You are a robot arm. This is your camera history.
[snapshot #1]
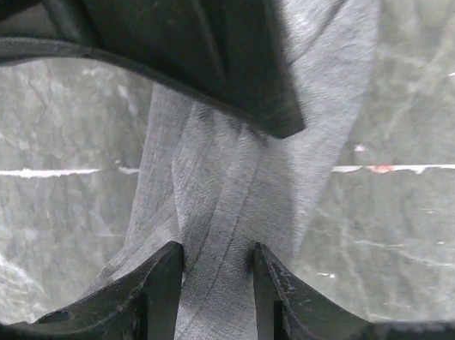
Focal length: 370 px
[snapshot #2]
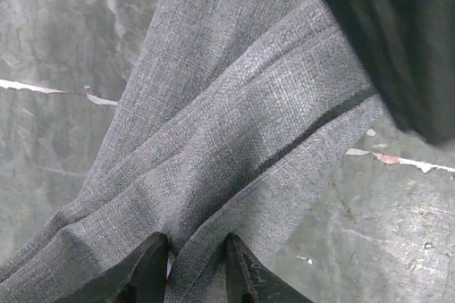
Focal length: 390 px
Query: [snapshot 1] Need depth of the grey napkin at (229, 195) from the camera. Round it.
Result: I'd estimate 6 in.
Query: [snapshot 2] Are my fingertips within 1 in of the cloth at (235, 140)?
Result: No
